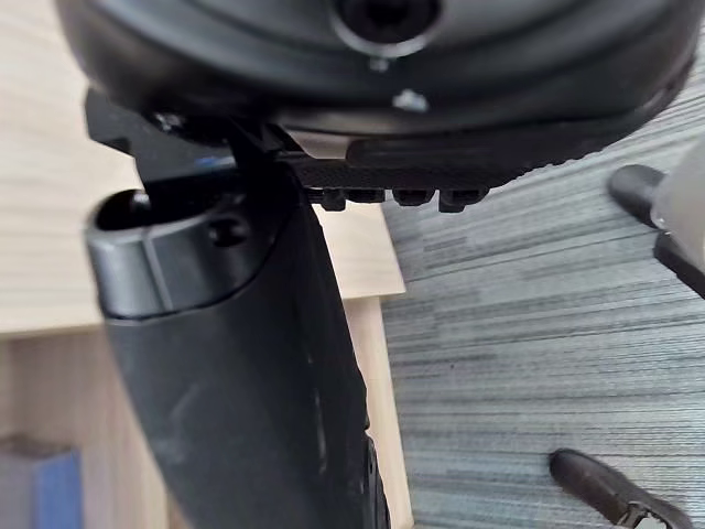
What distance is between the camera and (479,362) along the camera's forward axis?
607 millimetres

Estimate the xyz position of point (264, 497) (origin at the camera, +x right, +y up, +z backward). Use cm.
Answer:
(-1.9, -4.6, -6.7)

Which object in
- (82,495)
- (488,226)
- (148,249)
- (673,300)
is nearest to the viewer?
(148,249)

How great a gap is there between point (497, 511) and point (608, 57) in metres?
0.734

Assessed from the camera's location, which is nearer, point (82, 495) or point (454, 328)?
point (82, 495)

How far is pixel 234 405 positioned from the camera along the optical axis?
0.200 ft

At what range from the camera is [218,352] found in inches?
2.28

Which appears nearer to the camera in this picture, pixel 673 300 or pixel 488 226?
pixel 673 300

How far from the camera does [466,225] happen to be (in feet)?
2.063

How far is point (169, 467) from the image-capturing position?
0.204 ft

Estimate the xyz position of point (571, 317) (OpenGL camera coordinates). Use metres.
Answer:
(0.340, -0.078, -0.533)

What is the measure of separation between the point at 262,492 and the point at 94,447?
397mm

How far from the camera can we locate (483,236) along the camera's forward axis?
0.613 metres

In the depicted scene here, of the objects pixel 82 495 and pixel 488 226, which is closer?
pixel 82 495

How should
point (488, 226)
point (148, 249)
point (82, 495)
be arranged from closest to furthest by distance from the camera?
point (148, 249)
point (82, 495)
point (488, 226)

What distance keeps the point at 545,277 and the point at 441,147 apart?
1.889 feet

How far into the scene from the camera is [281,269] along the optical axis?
0.063 m

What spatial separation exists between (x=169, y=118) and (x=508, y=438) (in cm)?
67.7

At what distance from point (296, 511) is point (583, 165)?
2.082 feet

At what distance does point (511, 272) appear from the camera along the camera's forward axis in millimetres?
583

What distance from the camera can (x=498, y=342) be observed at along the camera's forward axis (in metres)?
0.591

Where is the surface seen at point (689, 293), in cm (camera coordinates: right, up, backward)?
(46.1, -3.4, -45.8)

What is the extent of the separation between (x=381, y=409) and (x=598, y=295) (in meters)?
0.433
